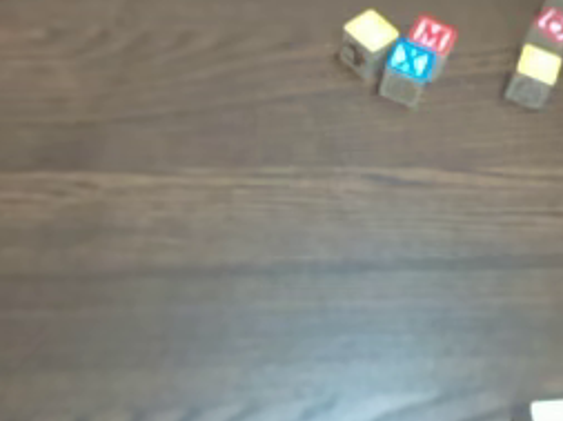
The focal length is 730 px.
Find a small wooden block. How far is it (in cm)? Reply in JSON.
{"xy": [368, 34], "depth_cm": 51.9}
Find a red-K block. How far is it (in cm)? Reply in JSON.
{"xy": [432, 34], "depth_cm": 53.0}
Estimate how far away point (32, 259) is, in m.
0.43
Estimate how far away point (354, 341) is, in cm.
44.9
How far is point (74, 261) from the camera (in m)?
0.44
